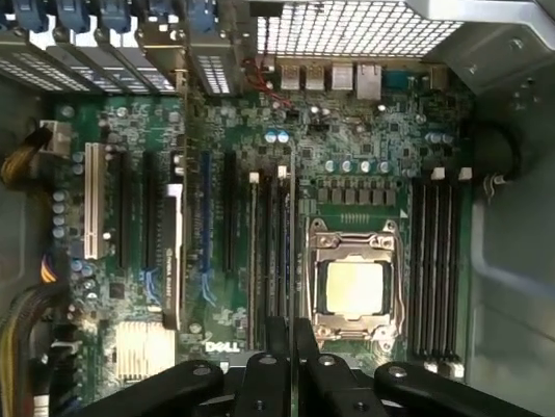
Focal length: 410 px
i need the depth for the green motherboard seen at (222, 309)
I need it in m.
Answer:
about 0.316 m
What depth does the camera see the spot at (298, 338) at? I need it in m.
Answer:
about 0.130 m
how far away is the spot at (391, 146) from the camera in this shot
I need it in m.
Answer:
about 0.318 m
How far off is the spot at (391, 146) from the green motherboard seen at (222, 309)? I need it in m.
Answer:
about 0.181 m
